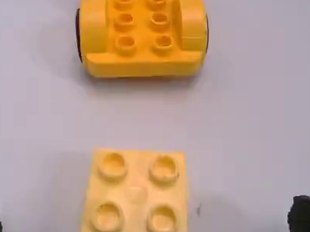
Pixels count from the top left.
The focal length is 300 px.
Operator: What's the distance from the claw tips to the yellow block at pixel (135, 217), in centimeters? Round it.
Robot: 1 centimeter
